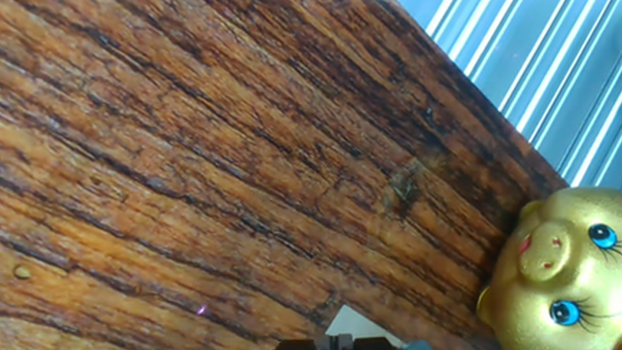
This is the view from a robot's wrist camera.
In this image, the depth of point (242, 169) is roughly 30.0 cm.
In camera coordinates, point (192, 180) has a depth of 28.8 cm.
Between point (421, 79) and point (5, 10), the nearer to the camera turns out to be point (5, 10).
